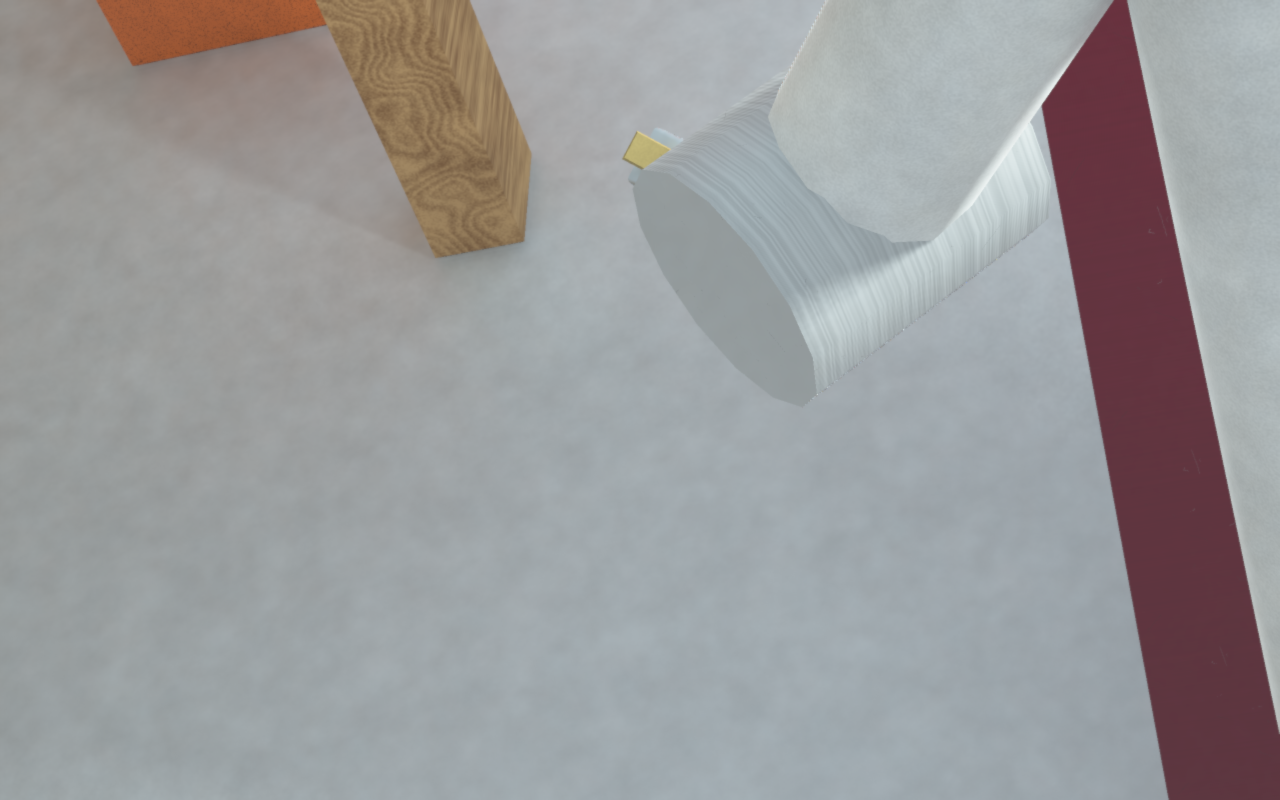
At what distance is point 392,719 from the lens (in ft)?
6.586

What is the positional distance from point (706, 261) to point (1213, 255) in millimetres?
133

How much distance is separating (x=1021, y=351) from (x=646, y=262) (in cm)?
43.0

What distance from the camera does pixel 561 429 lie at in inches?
86.47

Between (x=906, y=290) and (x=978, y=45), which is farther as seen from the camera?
(x=906, y=290)

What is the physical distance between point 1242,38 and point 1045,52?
5.2 cm

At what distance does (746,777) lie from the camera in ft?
6.114

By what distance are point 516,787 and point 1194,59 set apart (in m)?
1.518

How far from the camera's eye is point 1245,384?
0.541 metres

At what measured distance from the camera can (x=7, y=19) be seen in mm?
2997

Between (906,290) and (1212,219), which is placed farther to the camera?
(906,290)

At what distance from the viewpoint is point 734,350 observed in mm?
609

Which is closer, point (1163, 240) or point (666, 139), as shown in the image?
point (666, 139)

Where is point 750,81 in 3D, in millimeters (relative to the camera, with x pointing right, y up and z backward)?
(123, 354, -2483)

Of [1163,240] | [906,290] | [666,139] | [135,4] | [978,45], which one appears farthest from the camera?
[135,4]

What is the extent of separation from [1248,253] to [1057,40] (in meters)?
0.066

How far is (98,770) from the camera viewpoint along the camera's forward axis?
81.11 inches

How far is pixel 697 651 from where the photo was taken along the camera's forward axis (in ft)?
6.451

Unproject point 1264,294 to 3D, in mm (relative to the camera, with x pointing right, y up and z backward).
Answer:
(144, 24, -515)

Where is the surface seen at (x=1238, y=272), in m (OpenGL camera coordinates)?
(0.138, 0.029, -0.513)

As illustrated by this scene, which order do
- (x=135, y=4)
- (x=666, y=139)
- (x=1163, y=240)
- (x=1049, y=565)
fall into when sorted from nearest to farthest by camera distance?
(x=666, y=139), (x=1163, y=240), (x=1049, y=565), (x=135, y=4)

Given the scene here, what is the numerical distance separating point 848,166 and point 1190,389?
0.709 meters

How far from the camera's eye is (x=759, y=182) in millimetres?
557
